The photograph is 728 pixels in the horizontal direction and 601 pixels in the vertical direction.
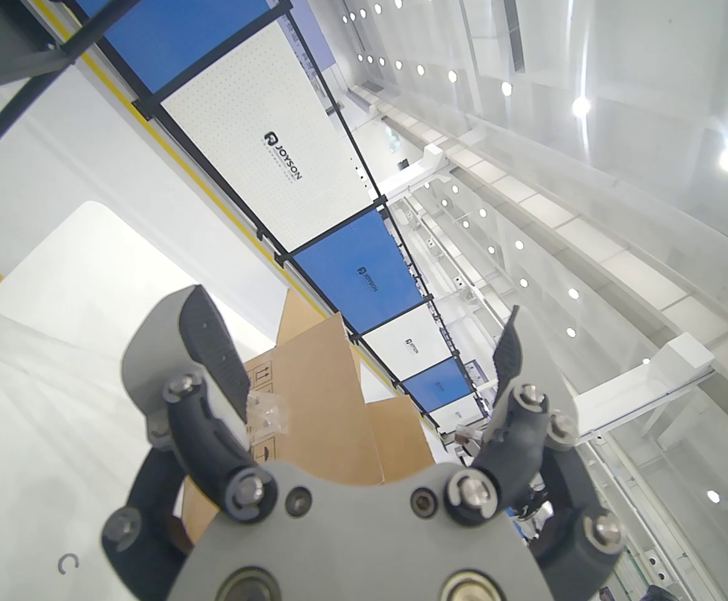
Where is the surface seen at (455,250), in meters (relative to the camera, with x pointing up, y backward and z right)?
(1.893, -11.111, 3.436)

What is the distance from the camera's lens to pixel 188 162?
209.2cm

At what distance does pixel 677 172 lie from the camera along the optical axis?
551.1cm

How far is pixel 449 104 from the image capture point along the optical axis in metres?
10.477

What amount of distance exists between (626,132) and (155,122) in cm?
863.9

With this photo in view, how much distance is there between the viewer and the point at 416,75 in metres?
10.865

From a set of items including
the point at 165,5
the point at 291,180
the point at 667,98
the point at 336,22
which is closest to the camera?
the point at 165,5

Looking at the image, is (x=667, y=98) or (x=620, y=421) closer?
(x=667, y=98)

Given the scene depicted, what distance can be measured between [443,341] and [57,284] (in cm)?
426.5

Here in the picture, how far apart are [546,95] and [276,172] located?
28.126 feet

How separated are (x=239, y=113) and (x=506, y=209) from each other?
9.971m

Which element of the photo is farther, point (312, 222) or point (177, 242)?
point (312, 222)

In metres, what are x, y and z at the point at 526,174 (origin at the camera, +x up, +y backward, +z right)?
(4.073, -9.398, 5.255)

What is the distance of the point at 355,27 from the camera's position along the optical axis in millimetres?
10819

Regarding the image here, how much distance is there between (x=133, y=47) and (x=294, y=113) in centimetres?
103.6

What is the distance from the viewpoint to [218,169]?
2209mm

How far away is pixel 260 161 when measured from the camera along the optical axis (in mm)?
2244

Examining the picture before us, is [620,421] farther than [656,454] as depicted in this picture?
No

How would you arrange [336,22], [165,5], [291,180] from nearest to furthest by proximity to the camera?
[165,5] → [291,180] → [336,22]

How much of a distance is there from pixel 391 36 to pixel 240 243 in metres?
12.523

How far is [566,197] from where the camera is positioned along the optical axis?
28.357 ft

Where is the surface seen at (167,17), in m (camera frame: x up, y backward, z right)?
(1.683, -1.576, -1.174)

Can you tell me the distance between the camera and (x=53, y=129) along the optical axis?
111.6 cm
